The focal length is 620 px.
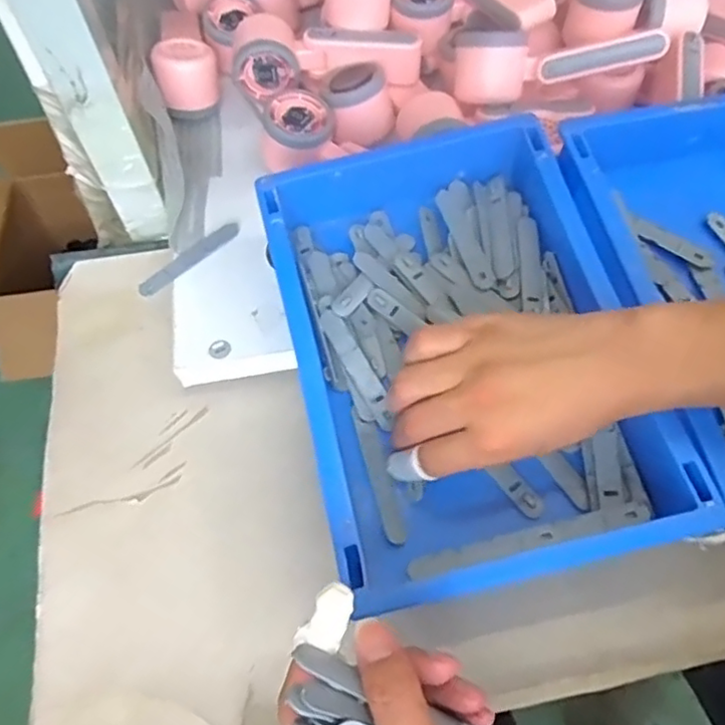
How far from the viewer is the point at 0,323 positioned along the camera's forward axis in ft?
3.617

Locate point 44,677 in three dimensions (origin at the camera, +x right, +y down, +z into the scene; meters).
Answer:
(-0.195, 0.193, 0.379)

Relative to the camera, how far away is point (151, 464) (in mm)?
458

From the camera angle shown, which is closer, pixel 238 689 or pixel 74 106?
pixel 238 689

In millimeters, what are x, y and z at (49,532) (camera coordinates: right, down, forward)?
(-214, 116, 422)

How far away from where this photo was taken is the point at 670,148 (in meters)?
0.489

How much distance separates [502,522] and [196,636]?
8.26 inches

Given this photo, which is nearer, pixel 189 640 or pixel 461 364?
pixel 461 364

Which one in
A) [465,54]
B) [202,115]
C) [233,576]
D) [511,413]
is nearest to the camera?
[511,413]

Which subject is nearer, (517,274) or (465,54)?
(517,274)

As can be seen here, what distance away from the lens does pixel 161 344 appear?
1.671 feet

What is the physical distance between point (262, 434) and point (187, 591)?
122mm

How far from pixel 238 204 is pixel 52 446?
0.813 feet

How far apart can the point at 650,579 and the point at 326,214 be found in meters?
0.352

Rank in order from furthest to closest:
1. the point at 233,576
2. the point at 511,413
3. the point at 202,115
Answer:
the point at 202,115, the point at 233,576, the point at 511,413

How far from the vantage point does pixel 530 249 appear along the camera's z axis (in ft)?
1.475

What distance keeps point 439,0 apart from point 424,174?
19.2 centimetres

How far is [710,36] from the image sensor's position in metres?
0.549

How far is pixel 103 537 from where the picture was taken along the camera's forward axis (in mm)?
426

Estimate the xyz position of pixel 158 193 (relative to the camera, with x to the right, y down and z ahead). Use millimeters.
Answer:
(-170, -141, 514)

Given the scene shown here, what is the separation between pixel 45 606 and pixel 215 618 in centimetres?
10.8

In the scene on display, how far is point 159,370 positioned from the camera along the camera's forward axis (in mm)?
494

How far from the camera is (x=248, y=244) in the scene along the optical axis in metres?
0.510
